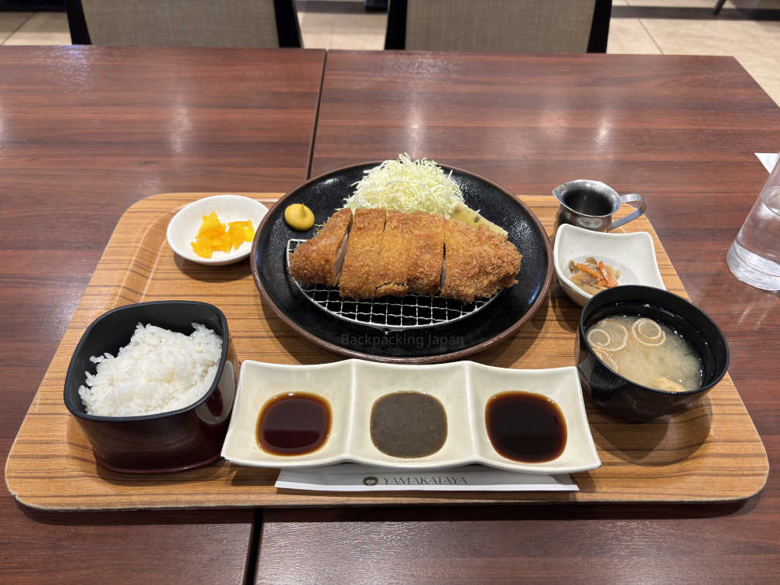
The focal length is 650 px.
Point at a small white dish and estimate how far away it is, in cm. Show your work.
Pixel: (391, 378)
Edge pixels: (234, 409), (584, 415)
Span in pixels = √((584 - 234)² + (415 - 409)²) = 350 px
Physical span ≈ 22.9 cm
Depth = focal length · physical span / span in pixels = 650 · 22.9 / 350 = 42.5 cm
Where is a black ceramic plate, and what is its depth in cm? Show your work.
Pixel: (404, 340)
Edge pixels: (252, 270), (549, 282)
Span in pixels = √((549 - 252)² + (282 - 270)²) = 297 px
Physical span ≈ 23.4 cm
Depth = focal length · physical span / span in pixels = 650 · 23.4 / 297 = 51.2 cm
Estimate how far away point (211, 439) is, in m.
0.404
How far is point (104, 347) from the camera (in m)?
0.429
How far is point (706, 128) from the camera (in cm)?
72.2
